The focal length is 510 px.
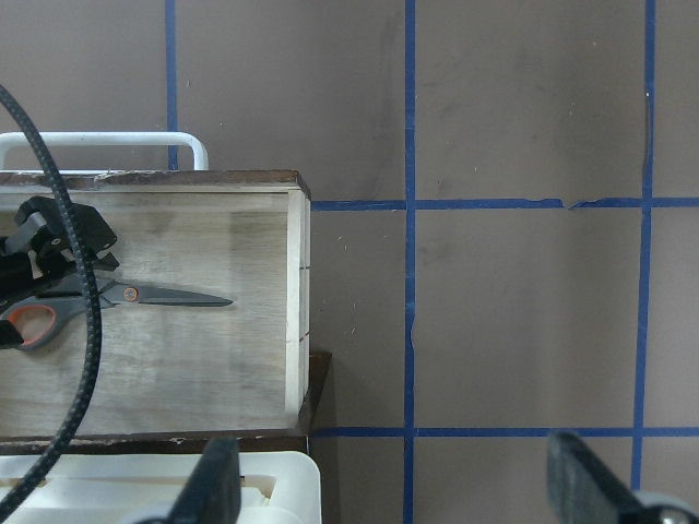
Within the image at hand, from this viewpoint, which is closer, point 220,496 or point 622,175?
point 220,496

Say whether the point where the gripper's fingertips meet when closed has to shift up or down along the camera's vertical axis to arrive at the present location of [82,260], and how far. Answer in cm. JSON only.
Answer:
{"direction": "up", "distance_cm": 6.0}

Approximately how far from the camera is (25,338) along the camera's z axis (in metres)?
0.413

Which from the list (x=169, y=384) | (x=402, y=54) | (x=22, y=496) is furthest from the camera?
(x=402, y=54)

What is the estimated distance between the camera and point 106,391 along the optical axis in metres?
0.410

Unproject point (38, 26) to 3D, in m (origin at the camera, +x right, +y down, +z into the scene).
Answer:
(-0.321, -0.244, 0.518)

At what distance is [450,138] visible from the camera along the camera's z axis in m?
0.513

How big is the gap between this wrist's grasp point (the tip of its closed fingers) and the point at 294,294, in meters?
0.209

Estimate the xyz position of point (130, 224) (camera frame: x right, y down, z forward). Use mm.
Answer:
(-180, -32, 414)

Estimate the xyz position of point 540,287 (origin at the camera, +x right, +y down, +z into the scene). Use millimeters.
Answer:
(194, 25, 521)

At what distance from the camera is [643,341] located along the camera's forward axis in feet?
1.711

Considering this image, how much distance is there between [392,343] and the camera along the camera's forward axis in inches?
20.86

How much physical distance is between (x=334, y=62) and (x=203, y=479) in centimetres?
46.6

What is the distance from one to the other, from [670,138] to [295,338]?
0.427 meters

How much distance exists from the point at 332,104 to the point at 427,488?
41.4cm

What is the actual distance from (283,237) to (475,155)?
8.92 inches

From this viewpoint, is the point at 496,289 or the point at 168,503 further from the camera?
the point at 496,289

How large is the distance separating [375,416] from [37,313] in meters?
0.330

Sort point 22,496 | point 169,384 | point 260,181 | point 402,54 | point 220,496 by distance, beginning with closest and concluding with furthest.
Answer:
point 220,496, point 22,496, point 260,181, point 169,384, point 402,54

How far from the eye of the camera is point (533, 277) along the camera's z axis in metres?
0.520

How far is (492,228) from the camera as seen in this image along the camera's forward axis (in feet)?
1.700

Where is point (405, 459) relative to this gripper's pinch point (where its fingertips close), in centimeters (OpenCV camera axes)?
(4.6, 15.0, 37.8)

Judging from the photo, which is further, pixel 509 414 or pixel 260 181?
pixel 509 414

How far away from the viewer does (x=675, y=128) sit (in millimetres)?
505

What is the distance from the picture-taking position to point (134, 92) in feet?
1.707

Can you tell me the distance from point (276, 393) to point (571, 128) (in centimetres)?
38.3

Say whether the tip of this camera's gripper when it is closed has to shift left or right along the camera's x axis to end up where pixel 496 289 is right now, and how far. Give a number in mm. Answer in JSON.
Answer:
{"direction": "right", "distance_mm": 137}
